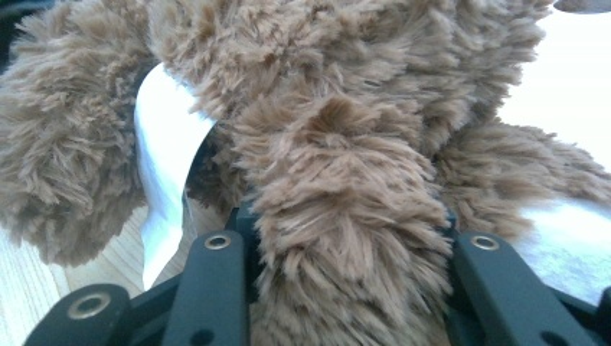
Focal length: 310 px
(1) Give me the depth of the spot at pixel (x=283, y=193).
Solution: 7.5 cm
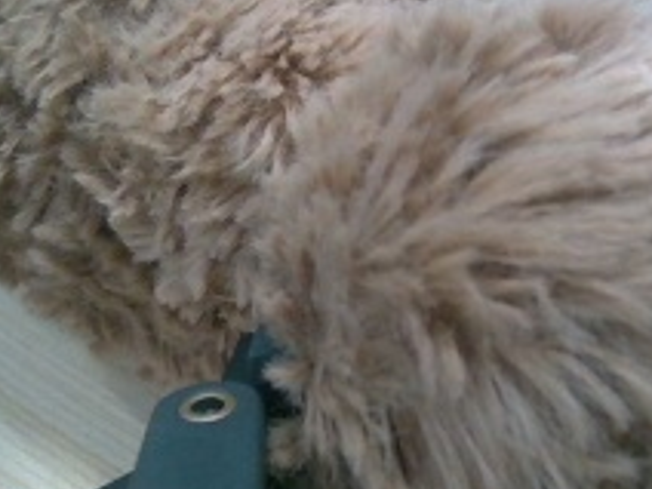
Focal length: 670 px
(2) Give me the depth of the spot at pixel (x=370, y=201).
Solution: 7.1 cm
